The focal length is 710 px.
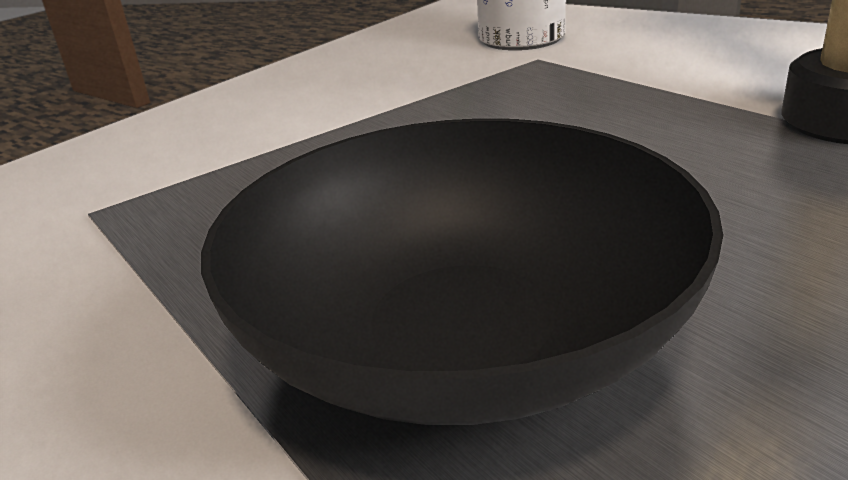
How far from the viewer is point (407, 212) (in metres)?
0.322

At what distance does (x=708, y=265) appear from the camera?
0.207 meters

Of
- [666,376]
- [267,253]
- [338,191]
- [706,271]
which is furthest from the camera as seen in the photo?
[338,191]

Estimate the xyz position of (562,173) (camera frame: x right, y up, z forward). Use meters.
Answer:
(0.061, 0.029, 0.311)

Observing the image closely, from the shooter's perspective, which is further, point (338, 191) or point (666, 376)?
point (338, 191)

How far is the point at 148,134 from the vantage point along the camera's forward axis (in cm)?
49.2

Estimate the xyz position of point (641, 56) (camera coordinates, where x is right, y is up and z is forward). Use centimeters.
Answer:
(16.8, 14.1, 54.8)

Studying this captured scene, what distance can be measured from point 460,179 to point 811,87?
0.205 m

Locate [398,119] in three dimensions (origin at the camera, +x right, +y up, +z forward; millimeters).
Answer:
(-17, 80, 471)

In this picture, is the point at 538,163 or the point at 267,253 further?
the point at 538,163

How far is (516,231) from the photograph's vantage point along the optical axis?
12.29 inches

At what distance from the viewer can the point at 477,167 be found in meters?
0.326

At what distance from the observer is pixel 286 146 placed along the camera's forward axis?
0.447 meters

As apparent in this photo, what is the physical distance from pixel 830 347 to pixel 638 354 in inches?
3.97

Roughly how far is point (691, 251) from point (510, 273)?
0.252 feet

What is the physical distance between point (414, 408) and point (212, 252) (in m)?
0.098

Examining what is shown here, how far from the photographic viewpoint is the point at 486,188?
0.324 metres

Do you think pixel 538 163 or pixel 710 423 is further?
pixel 538 163

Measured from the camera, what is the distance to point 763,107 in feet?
1.442

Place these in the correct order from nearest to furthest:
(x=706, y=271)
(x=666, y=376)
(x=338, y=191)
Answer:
1. (x=706, y=271)
2. (x=666, y=376)
3. (x=338, y=191)

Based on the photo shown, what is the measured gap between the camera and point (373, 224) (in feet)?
1.035

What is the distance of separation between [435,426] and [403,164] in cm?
13.5

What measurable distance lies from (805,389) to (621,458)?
0.226 feet
